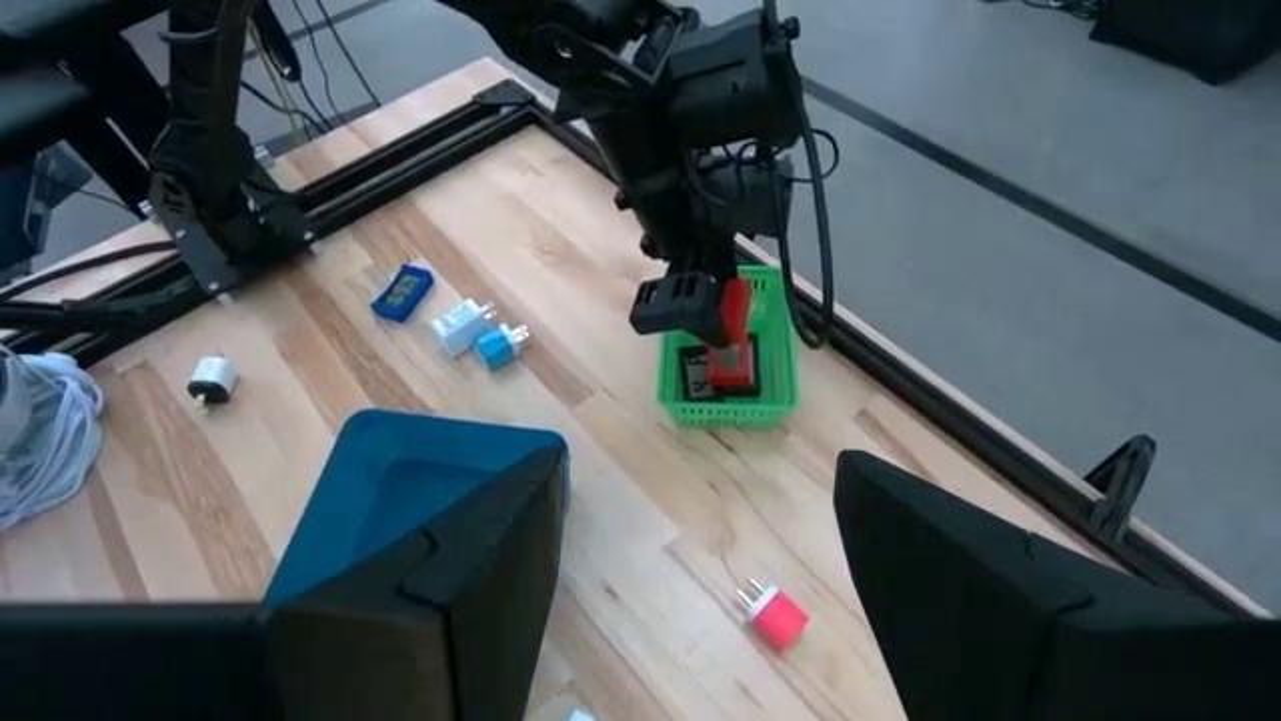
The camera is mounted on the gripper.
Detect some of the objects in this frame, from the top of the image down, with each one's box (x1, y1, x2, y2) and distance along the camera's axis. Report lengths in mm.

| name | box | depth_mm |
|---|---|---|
| blue box | [370, 264, 434, 322] | 672 |
| green plastic basket | [659, 266, 799, 429] | 630 |
| white power adapter | [430, 298, 496, 358] | 611 |
| white cable bundle | [0, 346, 104, 531] | 561 |
| white power adapter | [186, 356, 238, 409] | 597 |
| red power adapter | [737, 579, 809, 653] | 454 |

